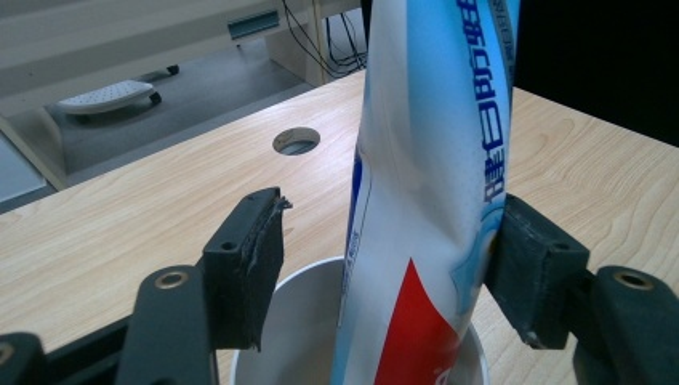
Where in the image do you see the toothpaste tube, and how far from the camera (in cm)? column 433, row 185, 6.9 cm
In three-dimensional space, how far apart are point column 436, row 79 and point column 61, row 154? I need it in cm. 182.4 cm
